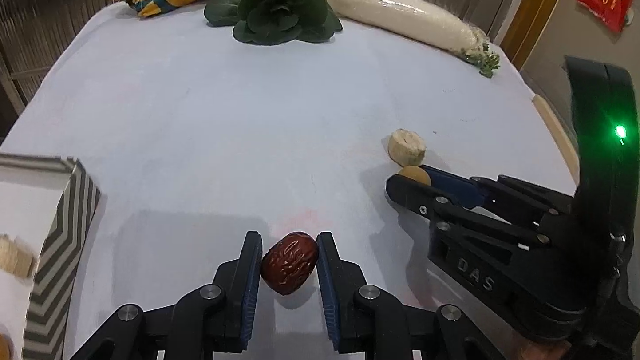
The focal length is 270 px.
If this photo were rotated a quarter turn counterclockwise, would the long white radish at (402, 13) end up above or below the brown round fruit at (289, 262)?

above

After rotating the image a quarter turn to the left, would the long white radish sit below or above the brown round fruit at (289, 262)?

above

